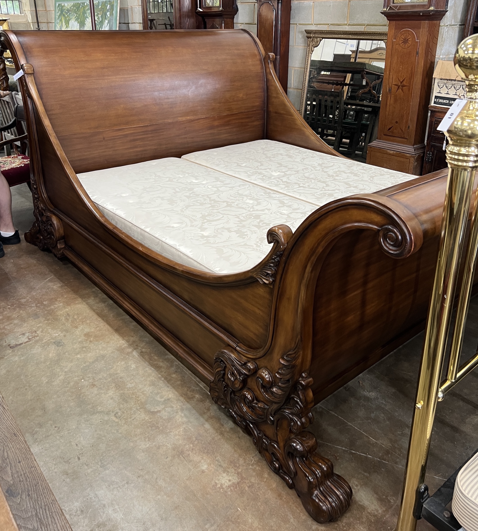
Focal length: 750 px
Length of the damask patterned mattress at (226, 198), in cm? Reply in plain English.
A ruler laid along the damask patterned mattress at (226, 198) would read about 178.8 cm.
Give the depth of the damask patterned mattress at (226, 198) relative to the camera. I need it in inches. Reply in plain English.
The range from the camera to the damask patterned mattress at (226, 198) is 170.8 in.
